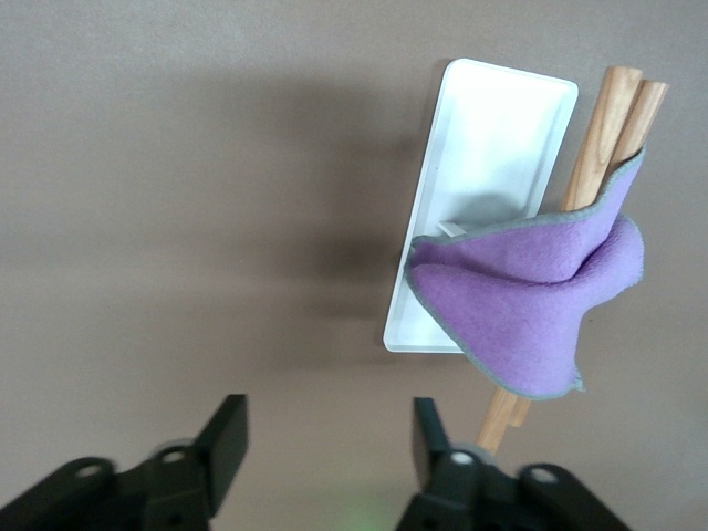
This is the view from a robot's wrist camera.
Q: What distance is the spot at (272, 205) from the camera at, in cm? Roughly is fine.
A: It's roughly 31 cm from the lens.
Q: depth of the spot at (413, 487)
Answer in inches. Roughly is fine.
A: It's 19 in away.
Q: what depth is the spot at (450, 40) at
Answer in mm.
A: The camera is 291 mm from the spot at (450, 40).
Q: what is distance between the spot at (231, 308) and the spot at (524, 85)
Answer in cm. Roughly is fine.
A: They're about 28 cm apart.
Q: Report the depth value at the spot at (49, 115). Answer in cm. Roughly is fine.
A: I'd say 26 cm.
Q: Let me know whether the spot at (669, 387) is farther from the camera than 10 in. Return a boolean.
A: true
